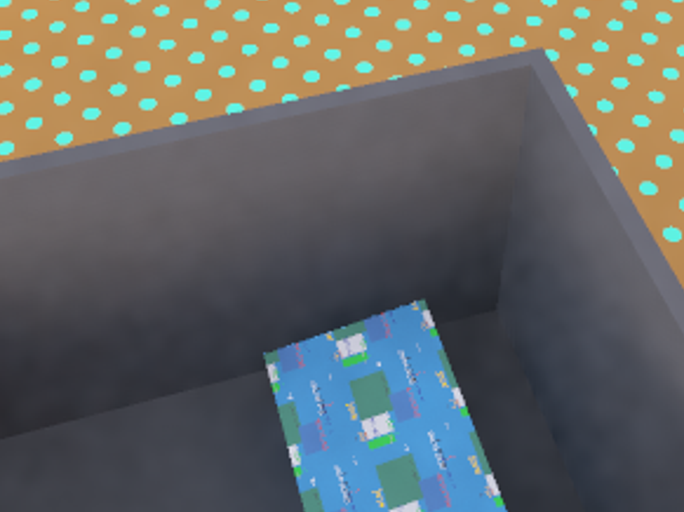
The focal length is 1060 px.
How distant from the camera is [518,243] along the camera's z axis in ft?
1.982

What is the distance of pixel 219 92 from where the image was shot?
81.4 centimetres

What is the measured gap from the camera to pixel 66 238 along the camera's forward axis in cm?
52.1

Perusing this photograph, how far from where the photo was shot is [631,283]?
1.498ft

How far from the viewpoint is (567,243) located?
0.523 metres

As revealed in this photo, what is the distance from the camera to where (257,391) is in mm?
657

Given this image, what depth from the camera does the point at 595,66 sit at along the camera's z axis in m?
0.819

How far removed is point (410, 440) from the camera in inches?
21.90
